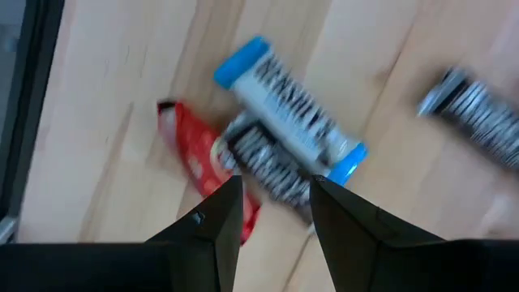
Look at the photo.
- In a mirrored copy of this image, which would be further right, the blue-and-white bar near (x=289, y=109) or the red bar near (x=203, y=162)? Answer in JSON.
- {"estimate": "the red bar"}
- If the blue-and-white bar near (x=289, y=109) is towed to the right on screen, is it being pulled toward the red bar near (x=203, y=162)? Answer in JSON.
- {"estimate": "no"}
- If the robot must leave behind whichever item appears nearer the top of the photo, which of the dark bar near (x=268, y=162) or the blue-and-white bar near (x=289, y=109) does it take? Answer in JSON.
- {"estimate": "the dark bar"}
